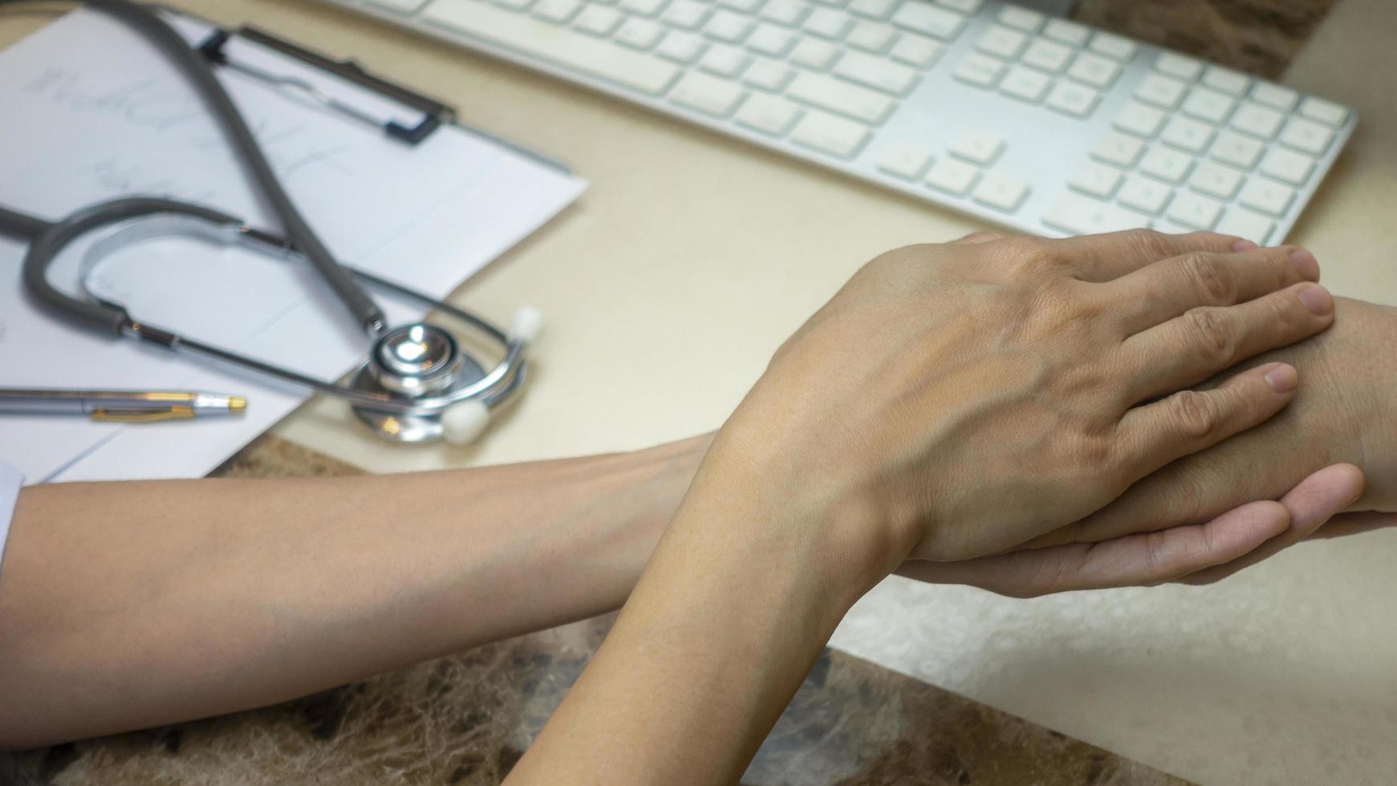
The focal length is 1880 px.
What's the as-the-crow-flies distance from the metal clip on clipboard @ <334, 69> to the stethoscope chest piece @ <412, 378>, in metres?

about 0.192 metres

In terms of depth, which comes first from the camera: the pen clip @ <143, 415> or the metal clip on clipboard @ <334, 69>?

the pen clip

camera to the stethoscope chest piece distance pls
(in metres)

about 0.645 metres

